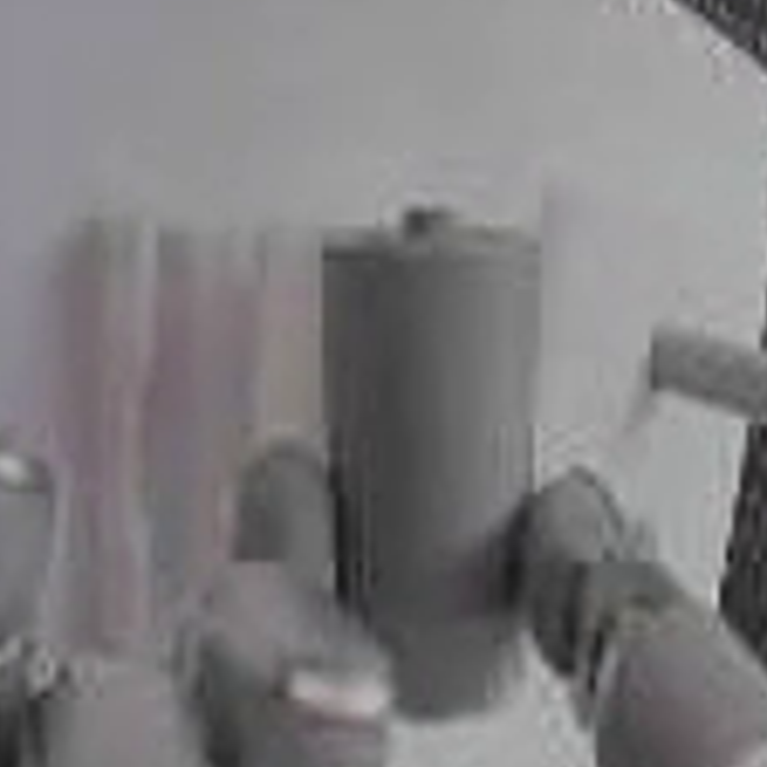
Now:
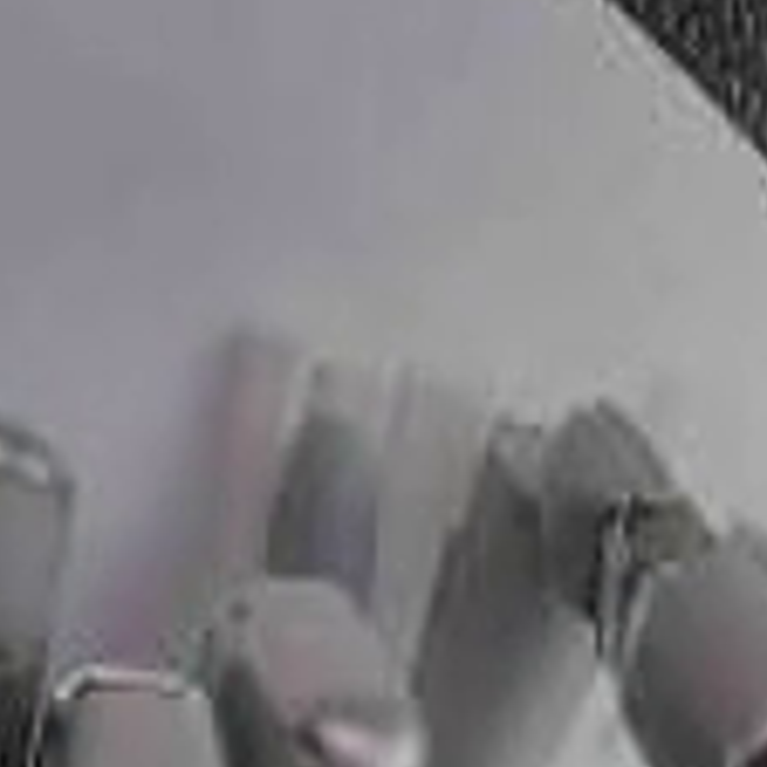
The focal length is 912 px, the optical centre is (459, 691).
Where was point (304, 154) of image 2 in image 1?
[130, 34]
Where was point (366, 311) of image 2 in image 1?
[223, 176]
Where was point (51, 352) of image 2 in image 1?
out of view
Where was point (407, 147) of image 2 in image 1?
[236, 6]
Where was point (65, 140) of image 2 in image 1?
out of view
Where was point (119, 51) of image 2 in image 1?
out of view
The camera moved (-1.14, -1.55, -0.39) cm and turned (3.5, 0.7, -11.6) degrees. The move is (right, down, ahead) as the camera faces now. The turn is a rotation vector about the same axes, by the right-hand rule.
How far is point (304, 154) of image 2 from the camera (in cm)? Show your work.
In image 1: (130, 34)
Lens distortion: too large to triangulate
Depth ≈ 12.5 cm
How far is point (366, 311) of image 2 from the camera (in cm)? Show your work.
In image 1: (223, 176)
Lens distortion: too large to triangulate
Depth ≈ 14.4 cm
